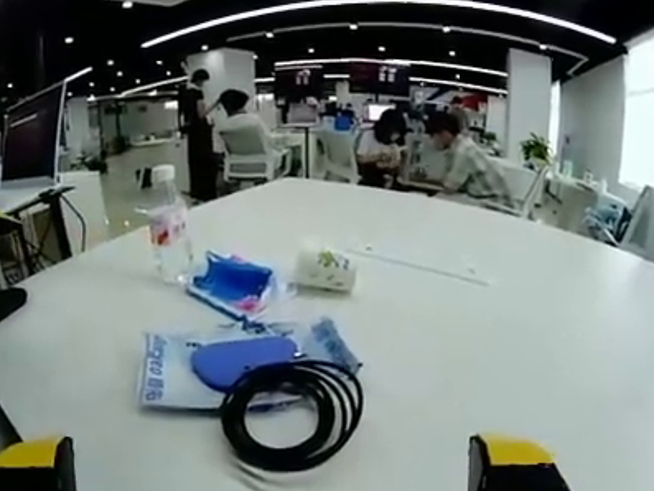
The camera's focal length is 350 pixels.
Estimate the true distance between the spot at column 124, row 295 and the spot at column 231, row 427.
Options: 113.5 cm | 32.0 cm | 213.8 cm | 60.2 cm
32.0 cm

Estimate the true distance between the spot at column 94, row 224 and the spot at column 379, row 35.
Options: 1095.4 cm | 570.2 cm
570.2 cm

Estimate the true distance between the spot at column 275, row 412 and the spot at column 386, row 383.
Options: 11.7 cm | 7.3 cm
11.7 cm

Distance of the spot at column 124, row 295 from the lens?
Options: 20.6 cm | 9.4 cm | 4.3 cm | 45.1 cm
45.1 cm

